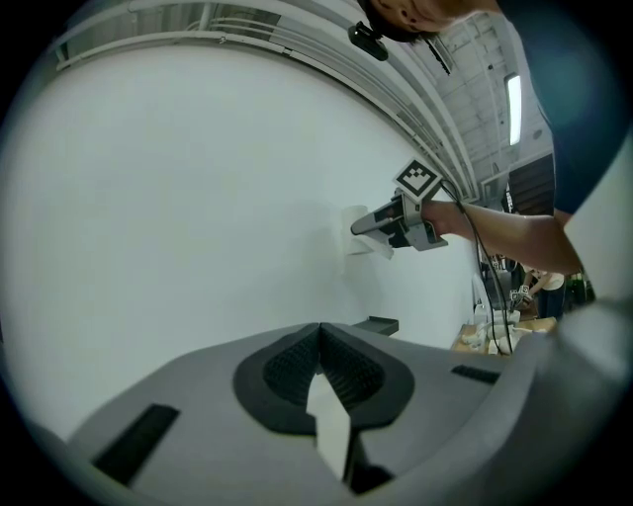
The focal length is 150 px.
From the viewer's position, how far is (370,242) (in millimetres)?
273

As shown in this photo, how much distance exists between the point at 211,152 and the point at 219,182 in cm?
8.5

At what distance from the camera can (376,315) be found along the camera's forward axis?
366mm

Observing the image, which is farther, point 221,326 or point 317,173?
point 317,173

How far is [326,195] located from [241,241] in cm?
24.4

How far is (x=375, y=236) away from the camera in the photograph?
0.922 feet

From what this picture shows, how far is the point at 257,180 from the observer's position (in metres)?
0.29

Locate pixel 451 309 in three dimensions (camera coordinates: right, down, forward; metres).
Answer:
(0.849, 0.363, 0.722)

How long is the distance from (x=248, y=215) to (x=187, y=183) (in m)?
0.14

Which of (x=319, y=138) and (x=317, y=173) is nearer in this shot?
(x=317, y=173)

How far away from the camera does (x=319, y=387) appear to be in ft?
0.79

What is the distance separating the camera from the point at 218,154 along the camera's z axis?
0.822ft

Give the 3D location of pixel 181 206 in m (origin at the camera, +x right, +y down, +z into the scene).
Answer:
(-0.237, -0.082, 0.201)

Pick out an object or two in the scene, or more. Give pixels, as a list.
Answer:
- holder [378,323]

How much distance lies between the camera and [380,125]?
83.4cm

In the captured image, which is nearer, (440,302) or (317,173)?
(317,173)

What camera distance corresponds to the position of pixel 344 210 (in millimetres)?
315

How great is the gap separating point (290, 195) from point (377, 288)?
32.9 centimetres
